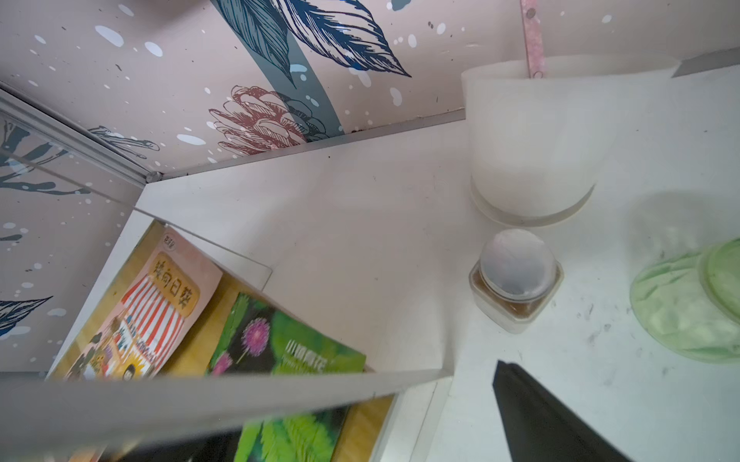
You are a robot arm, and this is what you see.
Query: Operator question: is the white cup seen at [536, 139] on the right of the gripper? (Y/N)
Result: Y
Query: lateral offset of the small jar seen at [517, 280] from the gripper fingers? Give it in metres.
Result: right by 0.09m
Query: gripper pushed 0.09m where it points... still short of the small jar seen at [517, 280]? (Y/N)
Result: N
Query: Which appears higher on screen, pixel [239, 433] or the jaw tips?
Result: the jaw tips
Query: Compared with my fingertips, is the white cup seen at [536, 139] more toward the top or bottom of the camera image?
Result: top
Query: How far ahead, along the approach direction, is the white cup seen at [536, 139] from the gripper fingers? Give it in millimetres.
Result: 110mm
